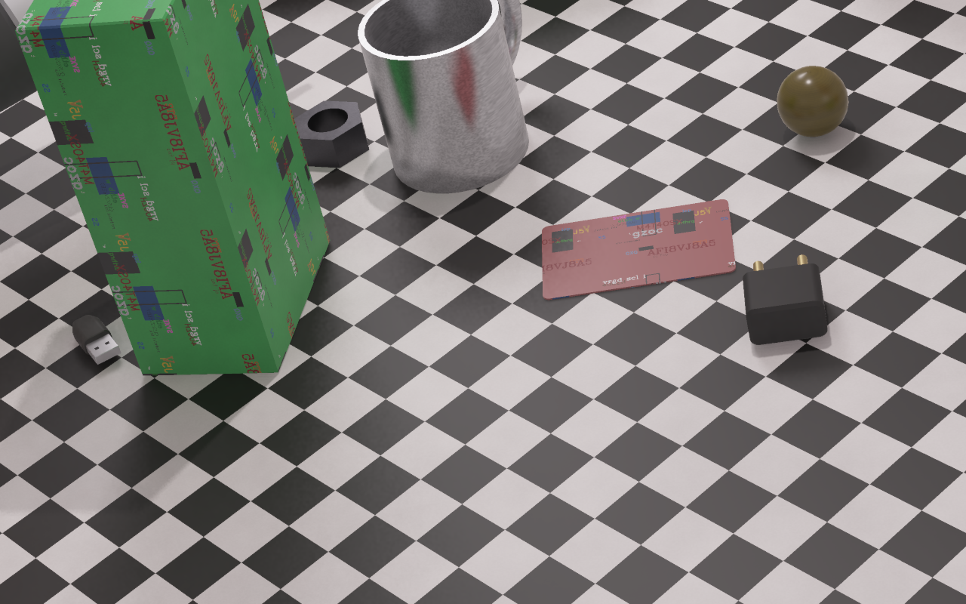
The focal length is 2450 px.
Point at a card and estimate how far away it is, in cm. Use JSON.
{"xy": [637, 249], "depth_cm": 109.7}
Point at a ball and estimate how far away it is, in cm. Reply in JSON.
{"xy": [812, 101], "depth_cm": 111.6}
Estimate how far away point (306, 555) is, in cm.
98.4
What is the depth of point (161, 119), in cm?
100.0
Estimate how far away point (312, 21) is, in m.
1.312
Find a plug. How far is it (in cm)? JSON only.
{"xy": [95, 338], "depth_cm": 111.4}
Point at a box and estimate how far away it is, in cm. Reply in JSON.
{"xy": [183, 174], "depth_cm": 101.6}
